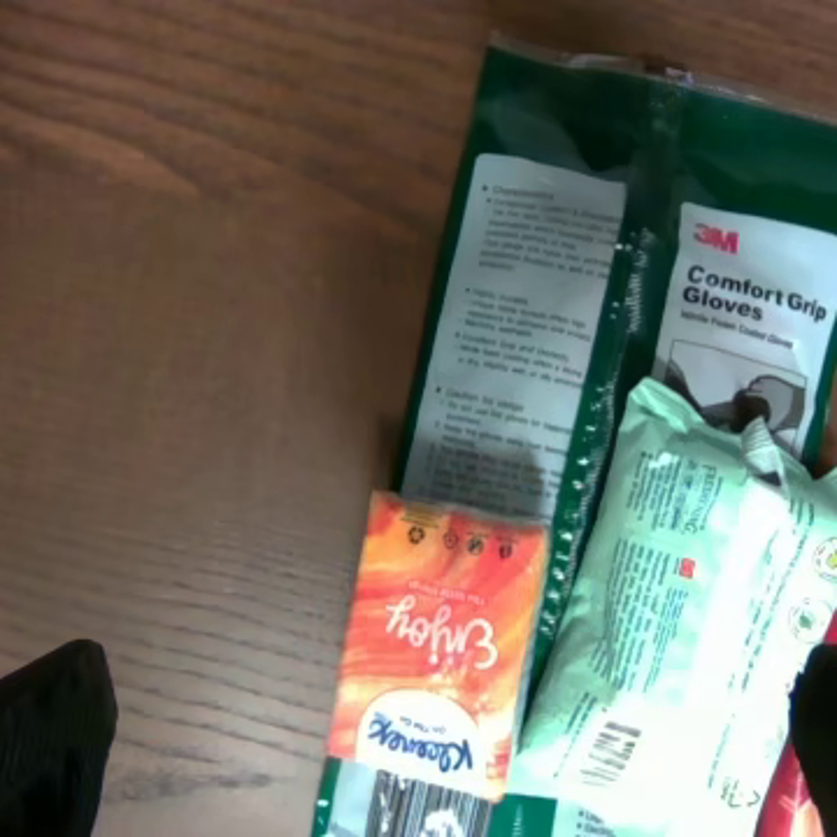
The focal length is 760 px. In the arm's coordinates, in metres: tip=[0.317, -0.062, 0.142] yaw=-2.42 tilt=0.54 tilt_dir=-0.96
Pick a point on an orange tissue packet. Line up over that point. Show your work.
Orange tissue packet: at (449, 582)
Going straight down, the gripper lands at: (416, 578)
Offset right in the image ≈ 0.009 m
Offset up in the image ≈ -0.001 m
Image right, in the arm's axes = (cos(yaw), sin(yaw)) = (cos(-2.42), sin(-2.42)) = (-0.751, -0.661)
Image up, in the arm's axes = (-sin(yaw), cos(yaw)) = (0.661, -0.751)
Move = offset right · image right + offset up · image up = 0.009 · (-0.751, -0.661) + (-0.001) · (0.661, -0.751) = (-0.007, -0.005) m
Goal = tip + move = (0.317, -0.062) + (-0.007, -0.005) = (0.310, -0.067) m
Length of the move = √((-0.007)² + (-0.005)²) = 0.009 m
Lined up before moving (within 0.02 m)? 0.009 < 0.02, so yes
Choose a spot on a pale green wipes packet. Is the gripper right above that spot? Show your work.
Pale green wipes packet: at (728, 533)
Going straight down, the gripper lands at: (416, 578)
Offset right in the image ≈ 0.089 m
Offset up in the image ≈ 0.011 m
Image right, in the arm's axes = (cos(yaw), sin(yaw)) = (cos(-2.42), sin(-2.42)) = (-0.751, -0.661)
Image up, in the arm's axes = (-sin(yaw), cos(yaw)) = (0.661, -0.751)
Move = offset right · image right + offset up · image up = 0.089 · (-0.751, -0.661) + 0.011 · (0.661, -0.751) = (-0.060, -0.067) m
Goal = tip + move = (0.317, -0.062) + (-0.060, -0.067) = (0.257, -0.129) m
Length of the move = √((-0.060)² + (-0.067)²) = 0.090 m
Lined up (within 0.02 m)? 0.090 ≥ 0.02, so no
